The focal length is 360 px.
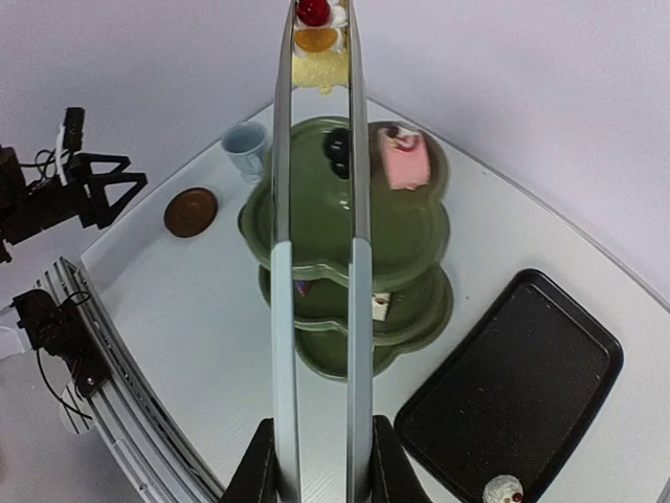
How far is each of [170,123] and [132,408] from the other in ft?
1.718

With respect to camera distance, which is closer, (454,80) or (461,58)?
(461,58)

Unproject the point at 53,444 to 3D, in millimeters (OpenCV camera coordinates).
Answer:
(-479, 337, 440)

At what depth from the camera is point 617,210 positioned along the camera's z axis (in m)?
0.470

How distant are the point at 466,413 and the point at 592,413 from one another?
7.85 inches

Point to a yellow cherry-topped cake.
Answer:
(317, 46)

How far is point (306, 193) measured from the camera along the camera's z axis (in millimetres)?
339

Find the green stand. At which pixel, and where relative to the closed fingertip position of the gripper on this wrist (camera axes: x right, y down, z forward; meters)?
(415, 225), offset (0.076, -0.075, 0.212)

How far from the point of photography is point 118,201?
39.7 cm

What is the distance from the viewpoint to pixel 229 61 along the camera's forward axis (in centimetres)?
64.1

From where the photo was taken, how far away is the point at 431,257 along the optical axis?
28.4 cm

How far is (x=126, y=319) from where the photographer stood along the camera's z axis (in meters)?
0.560

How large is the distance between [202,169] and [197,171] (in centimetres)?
1.2

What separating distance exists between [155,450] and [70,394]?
0.201m

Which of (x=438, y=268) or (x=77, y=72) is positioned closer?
(x=438, y=268)

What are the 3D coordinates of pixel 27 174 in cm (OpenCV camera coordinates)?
(-52.4, -13.6, 46.8)

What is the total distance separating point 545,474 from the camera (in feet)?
1.215

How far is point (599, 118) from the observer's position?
40.2cm

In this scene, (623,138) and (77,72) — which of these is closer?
(623,138)
